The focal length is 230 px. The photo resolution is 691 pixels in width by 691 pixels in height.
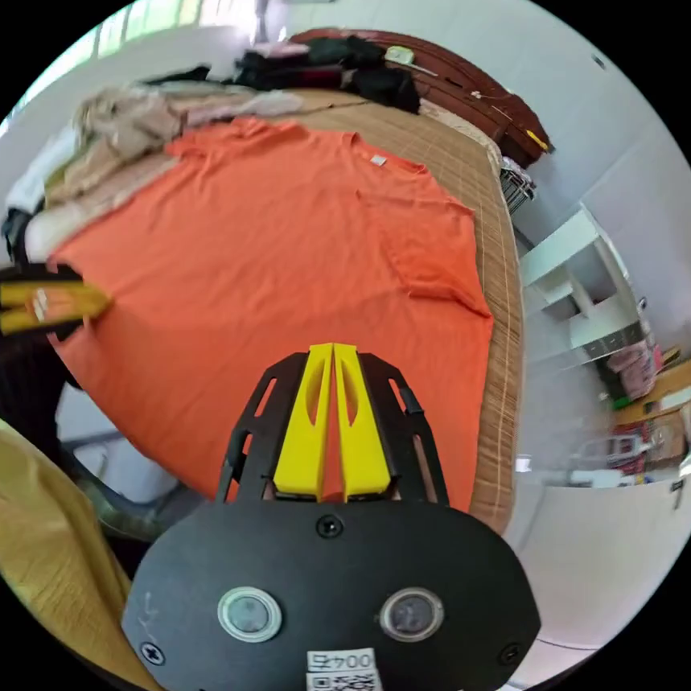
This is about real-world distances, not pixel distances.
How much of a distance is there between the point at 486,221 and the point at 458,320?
0.41 meters

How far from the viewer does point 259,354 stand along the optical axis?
0.679ft

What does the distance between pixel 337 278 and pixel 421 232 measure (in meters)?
0.21

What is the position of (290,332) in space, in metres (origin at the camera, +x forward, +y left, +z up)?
(0.231, 0.057, 0.014)

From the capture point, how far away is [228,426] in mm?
168

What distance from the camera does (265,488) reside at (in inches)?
2.16

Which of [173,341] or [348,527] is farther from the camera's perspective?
[173,341]

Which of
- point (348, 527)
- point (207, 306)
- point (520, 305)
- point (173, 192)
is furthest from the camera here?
point (520, 305)

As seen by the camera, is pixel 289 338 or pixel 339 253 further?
pixel 339 253

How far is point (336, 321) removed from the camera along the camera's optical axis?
25.6 centimetres

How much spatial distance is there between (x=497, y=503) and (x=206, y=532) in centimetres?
33.0

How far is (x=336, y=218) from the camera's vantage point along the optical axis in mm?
329

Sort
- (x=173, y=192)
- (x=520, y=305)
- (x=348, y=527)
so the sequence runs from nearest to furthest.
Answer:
(x=348, y=527) < (x=173, y=192) < (x=520, y=305)

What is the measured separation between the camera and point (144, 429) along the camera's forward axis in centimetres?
14.4

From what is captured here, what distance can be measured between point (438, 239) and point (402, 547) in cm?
44.2

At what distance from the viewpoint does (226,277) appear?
0.778 ft

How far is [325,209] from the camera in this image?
331mm

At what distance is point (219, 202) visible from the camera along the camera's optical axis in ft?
0.93

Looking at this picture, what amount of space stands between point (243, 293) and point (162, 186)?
0.33m

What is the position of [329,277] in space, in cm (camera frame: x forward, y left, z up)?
(28.0, 2.0, 8.7)

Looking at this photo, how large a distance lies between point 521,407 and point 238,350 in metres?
0.42

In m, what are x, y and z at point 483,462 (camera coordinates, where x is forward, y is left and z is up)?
(0.233, -0.177, -0.145)

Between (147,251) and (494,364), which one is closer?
(147,251)
